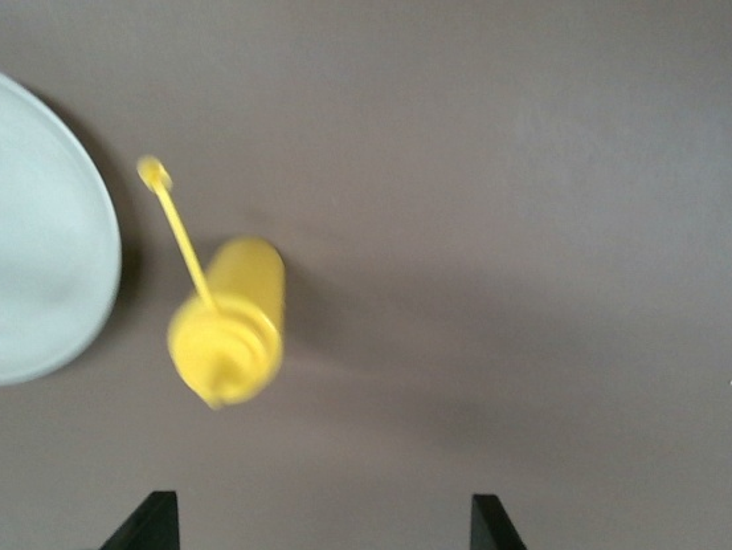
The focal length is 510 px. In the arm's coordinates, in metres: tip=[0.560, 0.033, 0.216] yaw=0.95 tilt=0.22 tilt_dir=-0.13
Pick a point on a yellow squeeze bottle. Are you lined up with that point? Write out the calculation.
Yellow squeeze bottle: at (225, 331)
Going straight down, the gripper lands at: (312, 310)
Gap right in the image ≈ -0.038 m
Gap up in the image ≈ 0.036 m (measured parallel to the ground, though from here the point appears below the landing spot)
Image right, in the arm's axes = (cos(yaw), sin(yaw)) = (cos(0.95), sin(0.95)) = (0.582, 0.813)
Image up, in the arm's axes = (-sin(yaw), cos(yaw)) = (-0.813, 0.582)
Move = gap right · image right + gap up · image up = -0.038 · (0.582, 0.813) + 0.036 · (-0.813, 0.582) = (-0.051, -0.010) m
New position = tip + move = (0.560, 0.033) + (-0.051, -0.010) = (0.509, 0.023) m
Length of the move = √((-0.051)² + (-0.010)²) = 0.052 m
Lined up (within 0.02 m)? 0.052 ≥ 0.02, so no
